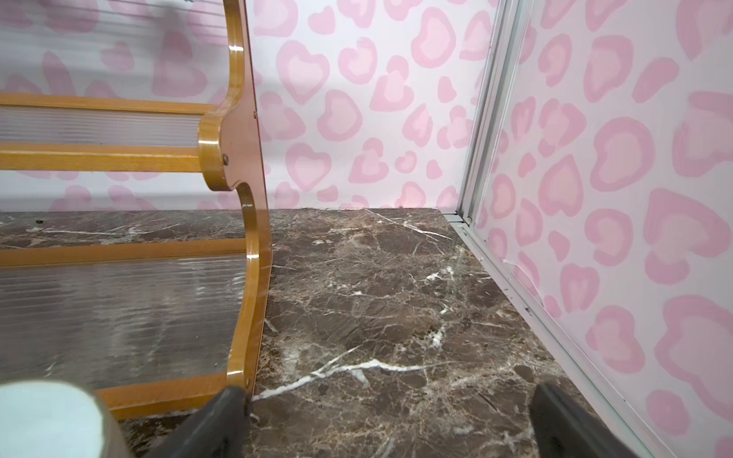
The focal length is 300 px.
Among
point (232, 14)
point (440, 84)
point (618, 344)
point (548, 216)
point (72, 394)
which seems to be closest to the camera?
point (72, 394)

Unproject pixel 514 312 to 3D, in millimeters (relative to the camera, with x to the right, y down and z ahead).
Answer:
(162, 86, 312)

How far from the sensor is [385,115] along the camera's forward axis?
1.597 feet

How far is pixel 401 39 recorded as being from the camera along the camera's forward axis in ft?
1.456

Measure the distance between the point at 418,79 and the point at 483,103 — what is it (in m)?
0.117

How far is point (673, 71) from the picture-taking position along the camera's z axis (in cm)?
24.7

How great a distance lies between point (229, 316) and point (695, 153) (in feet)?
1.408

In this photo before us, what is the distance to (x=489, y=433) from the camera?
206mm

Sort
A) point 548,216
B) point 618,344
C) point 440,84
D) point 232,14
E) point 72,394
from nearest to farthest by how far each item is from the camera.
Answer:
1. point 72,394
2. point 232,14
3. point 618,344
4. point 548,216
5. point 440,84

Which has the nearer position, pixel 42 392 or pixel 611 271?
pixel 42 392

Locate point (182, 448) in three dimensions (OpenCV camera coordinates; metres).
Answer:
(-0.043, 0.048, 0.071)

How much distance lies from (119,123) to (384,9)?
357mm

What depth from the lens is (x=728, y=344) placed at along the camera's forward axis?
8.30 inches

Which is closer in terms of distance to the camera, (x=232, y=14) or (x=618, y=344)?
(x=232, y=14)

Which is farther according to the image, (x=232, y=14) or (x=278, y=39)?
(x=278, y=39)

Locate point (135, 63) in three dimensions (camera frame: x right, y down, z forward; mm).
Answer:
(-304, -203, 416)

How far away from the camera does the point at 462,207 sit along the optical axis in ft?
1.849

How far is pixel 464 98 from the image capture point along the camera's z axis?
1.618 ft

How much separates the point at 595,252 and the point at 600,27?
23.3cm

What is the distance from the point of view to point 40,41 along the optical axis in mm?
394

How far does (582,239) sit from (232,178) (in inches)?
14.84

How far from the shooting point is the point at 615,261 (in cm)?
29.9

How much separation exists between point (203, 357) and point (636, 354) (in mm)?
405
